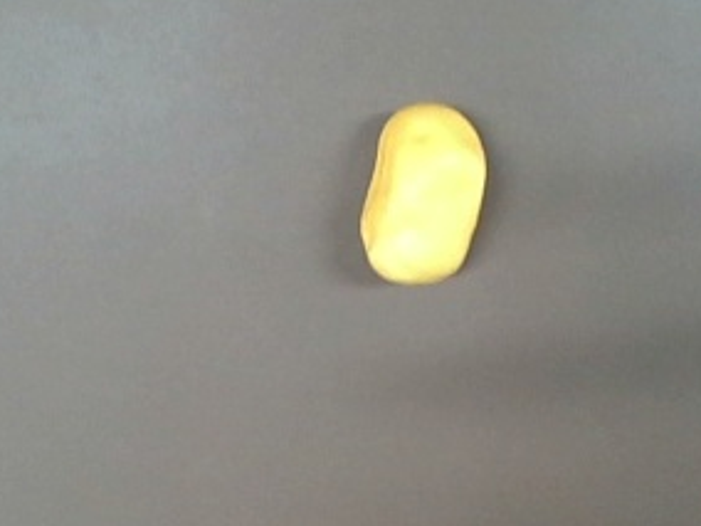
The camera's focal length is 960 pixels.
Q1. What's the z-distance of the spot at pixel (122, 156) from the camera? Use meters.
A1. Approximately 0.530 meters.

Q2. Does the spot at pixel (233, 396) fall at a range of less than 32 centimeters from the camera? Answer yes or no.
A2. No.

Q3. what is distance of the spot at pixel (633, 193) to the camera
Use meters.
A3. 0.535 meters or so.

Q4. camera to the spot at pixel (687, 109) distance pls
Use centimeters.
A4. About 52.9 centimeters from the camera.

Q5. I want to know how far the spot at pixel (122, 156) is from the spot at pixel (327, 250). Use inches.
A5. Estimated: 4.8 inches.

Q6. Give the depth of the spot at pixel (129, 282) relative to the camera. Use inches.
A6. The camera is 21.2 inches from the spot at pixel (129, 282).

